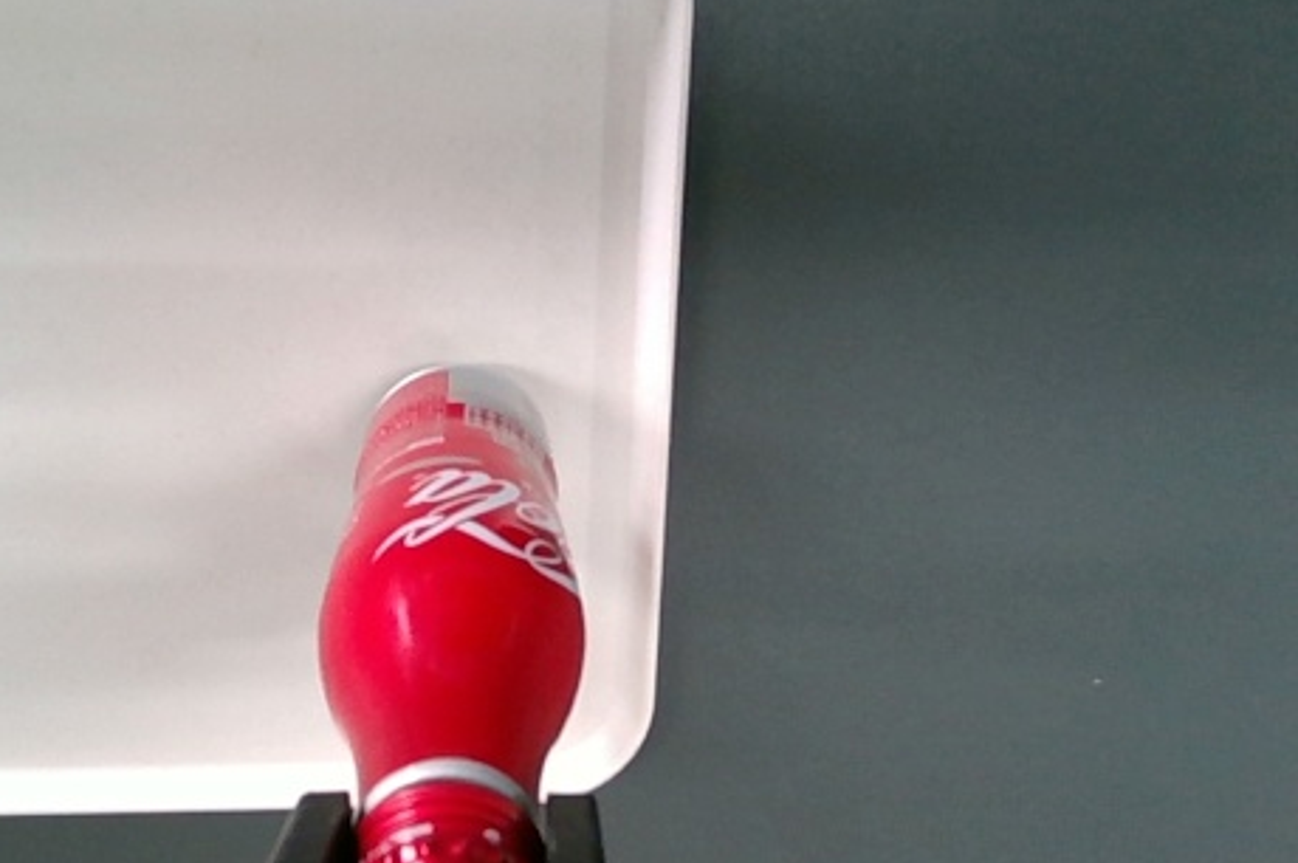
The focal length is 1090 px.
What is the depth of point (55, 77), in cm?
28.2
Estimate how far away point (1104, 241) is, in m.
0.32
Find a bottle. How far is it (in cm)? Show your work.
Location: (455, 593)
Opposite edges: (325, 693), (577, 693)
Apparent span = 577 - 325 = 252 px
Physical span: about 4.3 cm
Distance from the camera = focal length * physical span / apparent span = 1090 * 4.3 / 252 = 18.6 cm
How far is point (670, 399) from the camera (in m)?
0.32
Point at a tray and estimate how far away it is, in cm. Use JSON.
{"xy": [9, 311], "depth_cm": 29.8}
